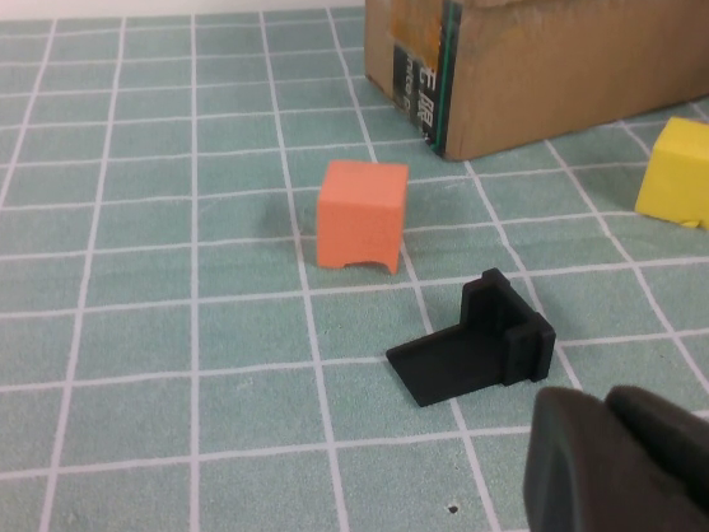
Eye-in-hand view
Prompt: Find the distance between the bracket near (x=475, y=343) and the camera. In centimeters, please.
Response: 30.5 centimeters

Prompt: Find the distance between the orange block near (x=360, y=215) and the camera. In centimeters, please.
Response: 32.7 centimeters

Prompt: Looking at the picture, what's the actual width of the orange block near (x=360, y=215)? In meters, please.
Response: 0.037 meters

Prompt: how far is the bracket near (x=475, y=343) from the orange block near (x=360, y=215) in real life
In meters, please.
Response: 0.071 meters

